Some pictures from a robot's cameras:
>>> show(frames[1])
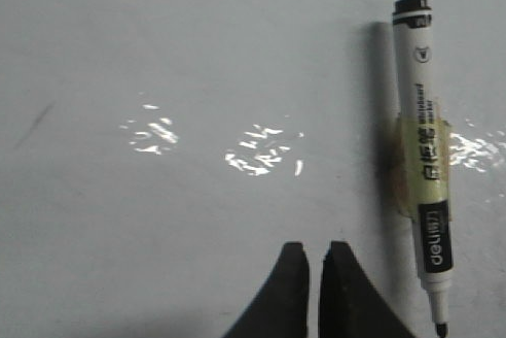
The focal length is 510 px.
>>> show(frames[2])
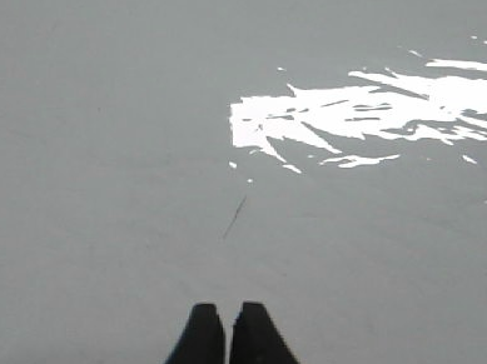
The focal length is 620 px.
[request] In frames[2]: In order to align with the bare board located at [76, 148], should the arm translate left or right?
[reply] Left.
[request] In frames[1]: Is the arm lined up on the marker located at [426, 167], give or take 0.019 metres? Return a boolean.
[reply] False
